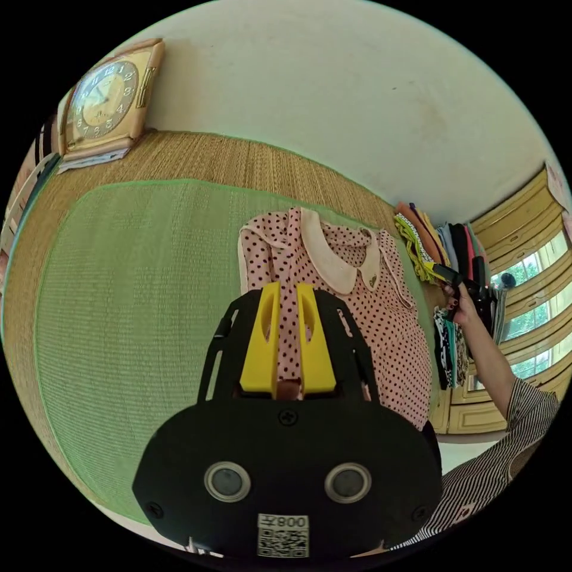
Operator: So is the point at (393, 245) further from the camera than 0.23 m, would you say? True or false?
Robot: true
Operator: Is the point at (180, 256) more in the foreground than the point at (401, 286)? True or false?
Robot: true
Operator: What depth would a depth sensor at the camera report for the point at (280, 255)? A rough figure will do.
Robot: Maybe 0.31 m.
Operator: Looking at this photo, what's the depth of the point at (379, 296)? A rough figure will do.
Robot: It's 0.44 m away.
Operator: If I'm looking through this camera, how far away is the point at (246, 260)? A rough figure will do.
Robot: 0.29 m or so.
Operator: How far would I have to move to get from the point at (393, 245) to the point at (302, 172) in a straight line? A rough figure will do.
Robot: Close to 0.40 m.
